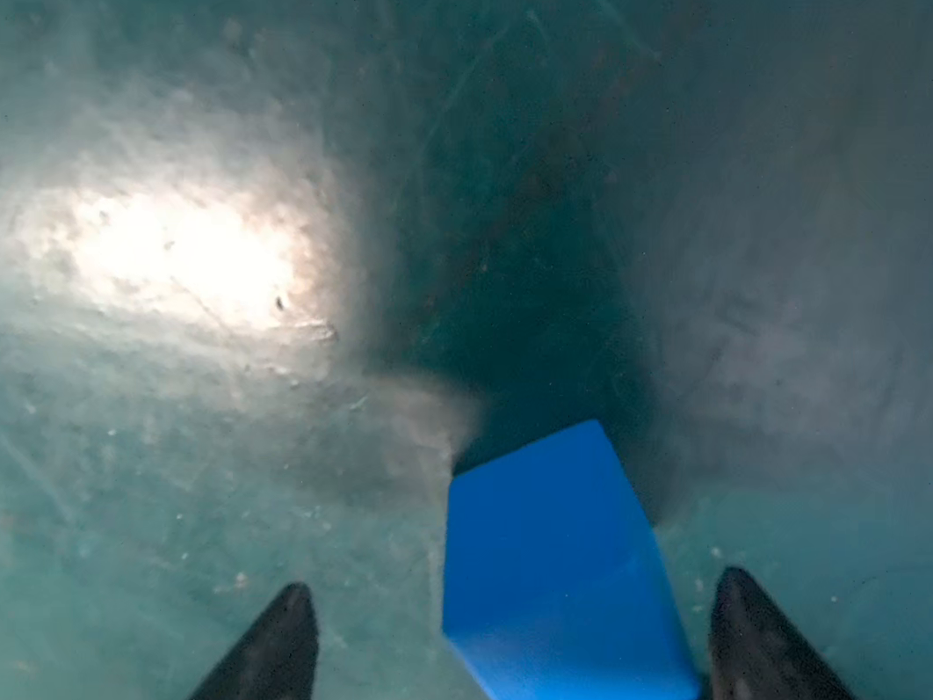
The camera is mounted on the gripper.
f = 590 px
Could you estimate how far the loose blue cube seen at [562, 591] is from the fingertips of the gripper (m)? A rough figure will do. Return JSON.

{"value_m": 0.02}

